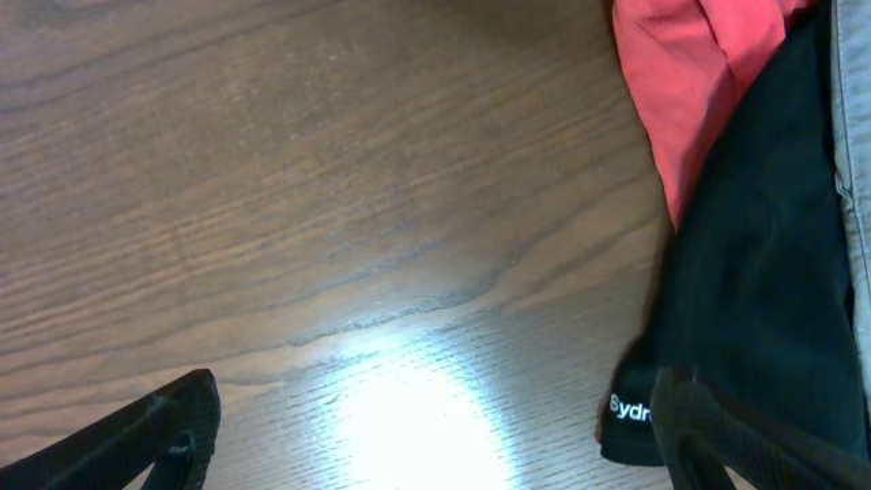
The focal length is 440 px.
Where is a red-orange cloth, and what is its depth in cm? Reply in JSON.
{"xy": [697, 45], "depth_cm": 22.2}
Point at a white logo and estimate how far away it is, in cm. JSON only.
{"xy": [636, 410], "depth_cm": 25.0}
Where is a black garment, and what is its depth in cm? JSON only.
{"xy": [749, 325], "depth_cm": 23.4}
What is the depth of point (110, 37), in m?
0.241
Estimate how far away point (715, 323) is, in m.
0.235
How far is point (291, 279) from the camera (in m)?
0.257
